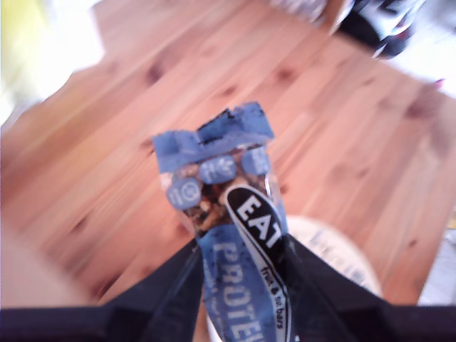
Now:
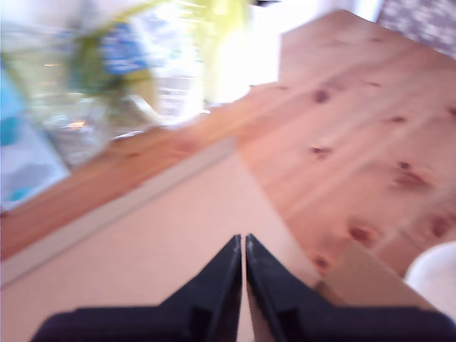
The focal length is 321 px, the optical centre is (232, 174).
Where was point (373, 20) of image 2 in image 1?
out of view
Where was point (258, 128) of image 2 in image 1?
[86, 125]
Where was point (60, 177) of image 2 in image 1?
out of view
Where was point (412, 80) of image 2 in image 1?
[245, 42]
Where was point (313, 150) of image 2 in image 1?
[145, 143]
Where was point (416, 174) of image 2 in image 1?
hidden
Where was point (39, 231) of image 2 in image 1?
out of view
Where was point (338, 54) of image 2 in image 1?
[171, 18]
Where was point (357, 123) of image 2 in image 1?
[191, 102]
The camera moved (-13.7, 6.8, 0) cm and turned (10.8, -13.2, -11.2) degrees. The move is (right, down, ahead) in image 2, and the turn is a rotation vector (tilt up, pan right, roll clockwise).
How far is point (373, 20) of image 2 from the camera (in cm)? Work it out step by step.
Match in image 1: out of view, so can't triangulate
Estimated depth ≈ 74.1 cm
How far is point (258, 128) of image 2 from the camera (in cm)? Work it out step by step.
Match in image 1: (86, 125)
Lens distortion: small
Without the rotation = (86, 125) rotated by (-10.8, 13.2, 11.2) degrees = (175, 169)
Parallax in x = 175 - 258 = -83 px
Pixels from centre = 175 - 232 = -57 px
Depth = (focal length * move right - pixels from centre * move ahead) / parallax = (321 * (-13.7) - (-57) * 0) / (-83) = (-4397.7 - 0) / (-83) = -4397.7 / (-83) = 53.0 cm
